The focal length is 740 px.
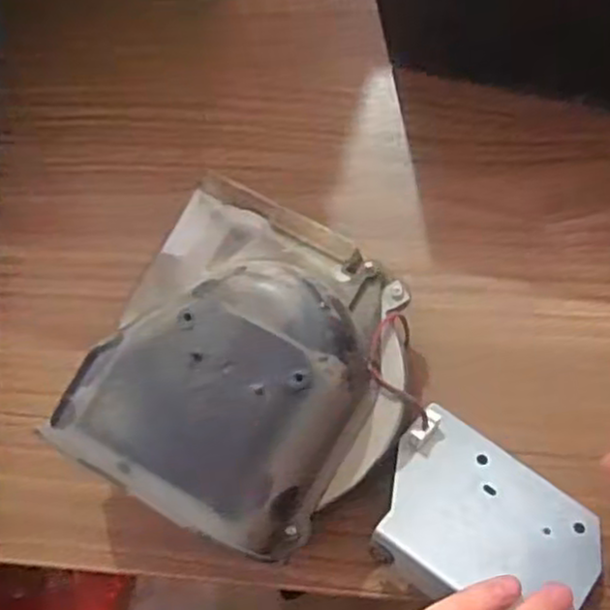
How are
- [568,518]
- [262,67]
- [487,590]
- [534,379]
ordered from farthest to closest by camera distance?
[262,67], [534,379], [568,518], [487,590]

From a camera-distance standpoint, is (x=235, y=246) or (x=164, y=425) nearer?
(x=164, y=425)

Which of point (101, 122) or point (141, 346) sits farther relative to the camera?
point (101, 122)

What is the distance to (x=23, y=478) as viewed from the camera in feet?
1.14

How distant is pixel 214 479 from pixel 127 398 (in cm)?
4.4

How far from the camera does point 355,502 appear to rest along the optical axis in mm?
302

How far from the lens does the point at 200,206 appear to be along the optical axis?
334 millimetres

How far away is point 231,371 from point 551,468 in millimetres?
137

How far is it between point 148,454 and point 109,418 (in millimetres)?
20

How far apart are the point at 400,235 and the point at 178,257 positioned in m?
0.10

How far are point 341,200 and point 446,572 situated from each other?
17.5 centimetres

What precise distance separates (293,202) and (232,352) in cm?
10.7

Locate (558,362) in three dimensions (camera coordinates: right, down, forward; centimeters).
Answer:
(10.8, 2.5, 30.5)

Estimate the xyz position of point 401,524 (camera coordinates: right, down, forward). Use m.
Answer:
(0.037, 0.084, 0.271)

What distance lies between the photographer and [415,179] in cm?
34.8

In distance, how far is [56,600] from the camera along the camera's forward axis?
1042 millimetres

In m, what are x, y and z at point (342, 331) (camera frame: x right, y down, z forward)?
(0.014, 0.011, 0.274)

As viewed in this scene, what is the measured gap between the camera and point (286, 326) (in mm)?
272

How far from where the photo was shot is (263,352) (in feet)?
0.88

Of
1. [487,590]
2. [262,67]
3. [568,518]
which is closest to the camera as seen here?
[487,590]

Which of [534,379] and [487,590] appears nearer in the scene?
[487,590]

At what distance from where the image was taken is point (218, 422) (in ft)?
0.87

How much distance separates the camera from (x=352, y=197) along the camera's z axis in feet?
1.15
